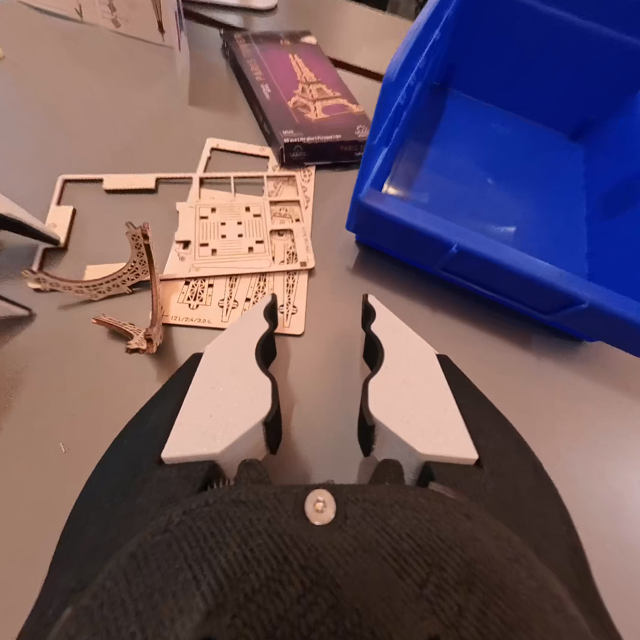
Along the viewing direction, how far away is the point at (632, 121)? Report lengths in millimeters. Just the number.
251
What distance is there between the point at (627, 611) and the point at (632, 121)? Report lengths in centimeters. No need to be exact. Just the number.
38
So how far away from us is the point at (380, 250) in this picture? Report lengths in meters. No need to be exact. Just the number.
0.19
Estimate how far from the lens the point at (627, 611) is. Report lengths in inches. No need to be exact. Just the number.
5
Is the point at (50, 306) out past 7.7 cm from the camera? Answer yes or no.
Yes.
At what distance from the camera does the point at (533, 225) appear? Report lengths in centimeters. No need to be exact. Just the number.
24
